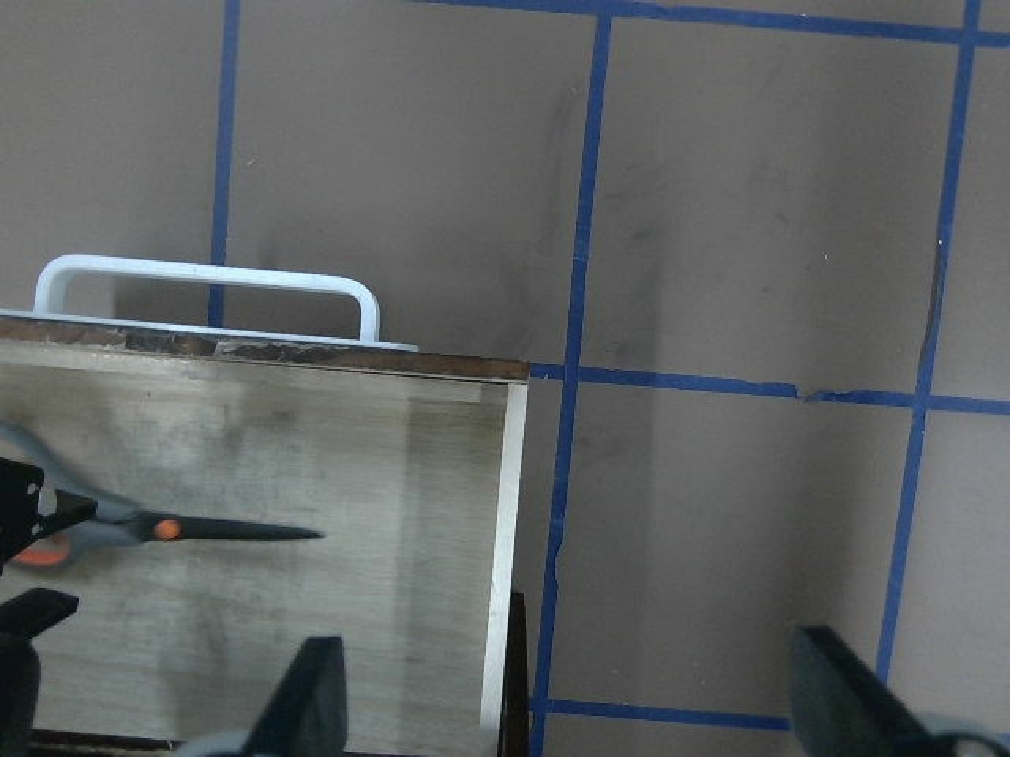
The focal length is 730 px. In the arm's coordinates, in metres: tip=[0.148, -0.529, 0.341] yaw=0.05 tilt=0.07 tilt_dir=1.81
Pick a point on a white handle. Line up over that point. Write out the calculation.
White handle: pixel (54, 279)
Going straight down, the gripper lands at: (537, 445)
Error right in the image ≈ -0.237 m
Error up in the image ≈ 0.106 m
Image right, in the arm's axes = (cos(yaw), sin(yaw)) = (cos(0.05), sin(0.05)) = (0.999, 0.050)
Image up, in the arm's axes = (-sin(yaw), cos(yaw)) = (-0.050, 0.999)
Move = error right × image right + error up × image up = -0.237 × (0.999, 0.050) + 0.106 × (-0.050, 0.999) = (-0.242, 0.094) m
Goal = tip + move = (0.148, -0.529) + (-0.242, 0.094) = (-0.094, -0.435) m
Distance to move = √((-0.242)² + 0.094²) = 0.260 m
Lined up before the move (within 0.02 m)? 0.260 ≥ 0.02, so no
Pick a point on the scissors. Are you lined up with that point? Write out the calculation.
Scissors: pixel (120, 524)
Going straight down, the gripper lands at: (537, 445)
Error right in the image ≈ -0.221 m
Error up in the image ≈ -0.021 m
Image right, in the arm's axes = (cos(yaw), sin(yaw)) = (cos(0.05), sin(0.05)) = (0.999, 0.050)
Image up, in the arm's axes = (-sin(yaw), cos(yaw)) = (-0.050, 0.999)
Move = error right × image right + error up × image up = -0.221 × (0.999, 0.050) + (-0.021) × (-0.050, 0.999) = (-0.220, -0.032) m
Goal = tip + move = (0.148, -0.529) + (-0.220, -0.032) = (-0.072, -0.561) m
Distance to move = √((-0.220)² + (-0.032)²) = 0.222 m
Lined up (within 0.02 m)? 0.222 ≥ 0.02, so no
